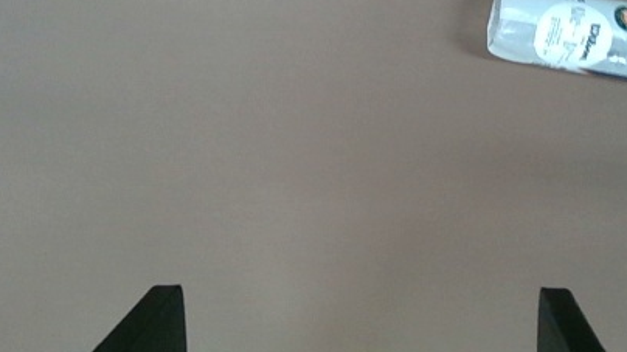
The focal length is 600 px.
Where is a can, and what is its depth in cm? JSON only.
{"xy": [540, 25], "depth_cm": 53.7}
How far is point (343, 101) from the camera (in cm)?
63.6
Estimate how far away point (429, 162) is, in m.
0.65
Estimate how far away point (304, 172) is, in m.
0.65
